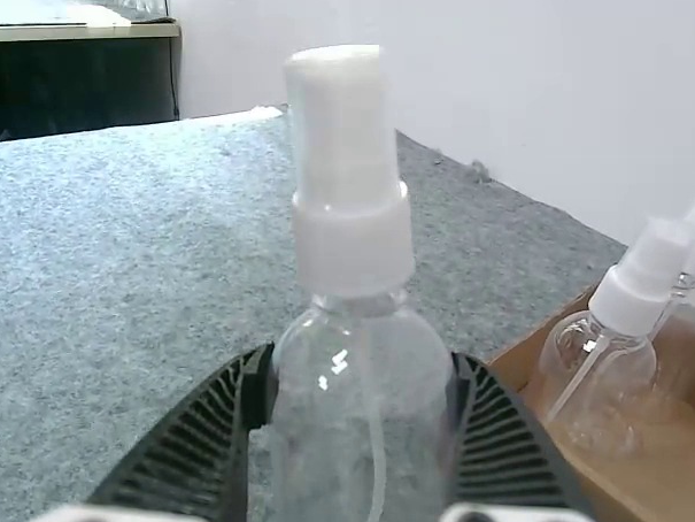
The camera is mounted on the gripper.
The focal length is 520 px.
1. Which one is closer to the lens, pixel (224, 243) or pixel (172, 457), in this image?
pixel (172, 457)
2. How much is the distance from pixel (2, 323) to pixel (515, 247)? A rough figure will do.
approximately 38 cm
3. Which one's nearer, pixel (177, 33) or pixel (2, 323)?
pixel (2, 323)
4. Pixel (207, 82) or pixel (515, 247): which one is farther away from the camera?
pixel (207, 82)
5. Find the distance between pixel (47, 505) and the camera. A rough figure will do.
approximately 22 cm
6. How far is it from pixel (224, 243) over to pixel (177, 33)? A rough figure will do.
approximately 89 cm
